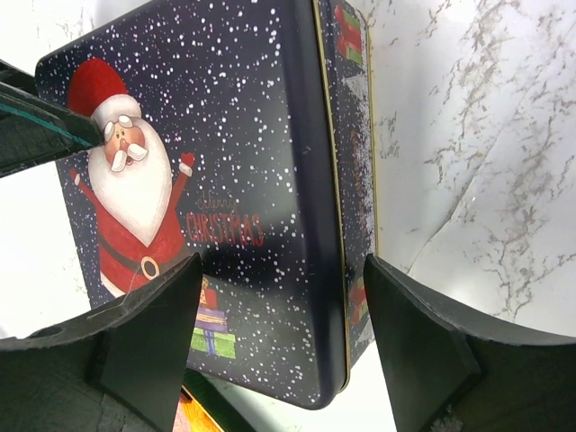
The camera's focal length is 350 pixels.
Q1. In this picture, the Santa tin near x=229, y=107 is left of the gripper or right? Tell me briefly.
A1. From what I can see, left.

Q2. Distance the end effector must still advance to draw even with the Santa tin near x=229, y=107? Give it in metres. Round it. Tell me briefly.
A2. 0.03 m along the approach axis.

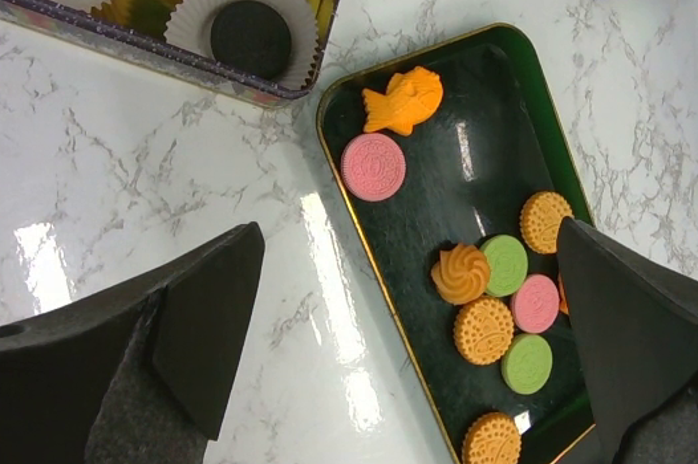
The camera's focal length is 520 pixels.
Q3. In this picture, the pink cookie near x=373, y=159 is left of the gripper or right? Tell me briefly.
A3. From what I can see, left.

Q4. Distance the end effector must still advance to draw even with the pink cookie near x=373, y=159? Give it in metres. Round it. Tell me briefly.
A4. 0.14 m along the approach axis.

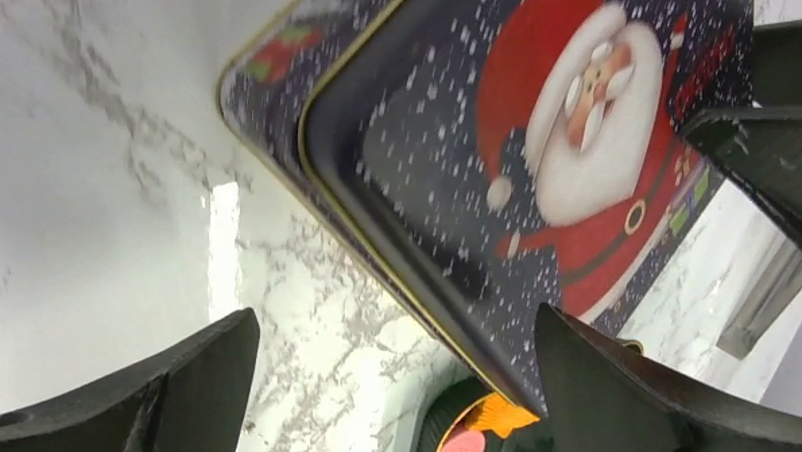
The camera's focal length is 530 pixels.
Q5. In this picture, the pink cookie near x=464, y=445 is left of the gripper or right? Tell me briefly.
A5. From what I can see, right.

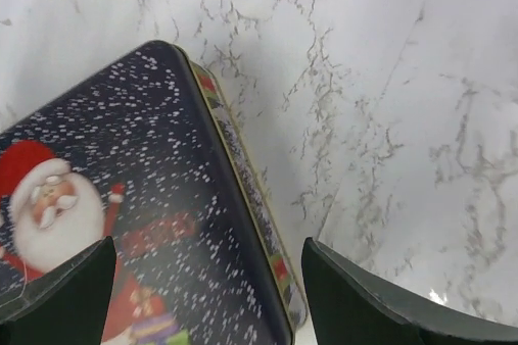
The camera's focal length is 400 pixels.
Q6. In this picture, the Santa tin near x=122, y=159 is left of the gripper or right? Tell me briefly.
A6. From what I can see, left.

